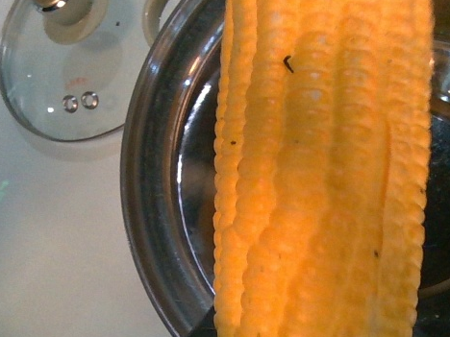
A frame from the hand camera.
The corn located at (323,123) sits 2.0 in from the gripper's fingertips.
